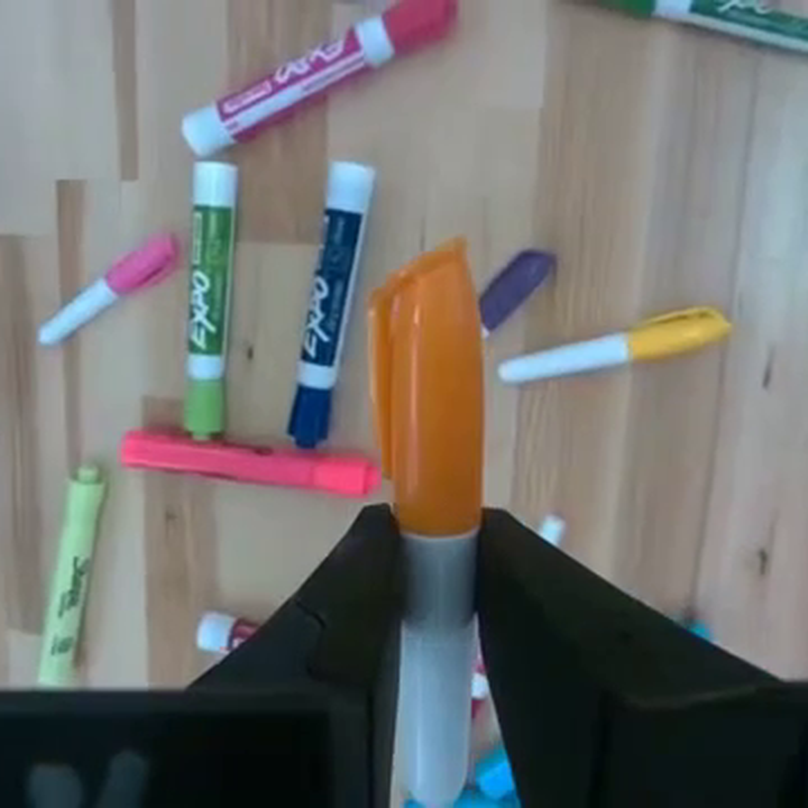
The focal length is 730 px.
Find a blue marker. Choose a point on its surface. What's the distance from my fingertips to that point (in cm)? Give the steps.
Where the fingertips would meet: at (436, 531), depth ≈ 10.9 cm
Blue marker: at (351, 178), depth ≈ 28.8 cm
Ahead = object depth - fingertip depth = 28.8 - 10.9 = 17.9 cm
Right of the fingertips ≈ -1.6 cm
Down from the fingertips ≈ -11.0 cm
Distance = √(ahead² + right² + down²) = √(17.9² + (-1.6)² + (-11.0)²) = 21.1 cm
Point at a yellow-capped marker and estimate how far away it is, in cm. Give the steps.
Location: (681, 333)
Edges: (502, 377), (726, 321)
Span in pixels = √((726 - 502)² + (377 - 321)²) = 231 px
True span ≈ 8.7 cm
Depth = focal length · true span / span in pixels = 730 · 8.7 / 231 = 27.5 cm
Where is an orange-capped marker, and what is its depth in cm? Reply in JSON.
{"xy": [425, 349], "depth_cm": 9.1}
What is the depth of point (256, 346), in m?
0.329
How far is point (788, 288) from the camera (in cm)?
27.2
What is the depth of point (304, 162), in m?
0.309
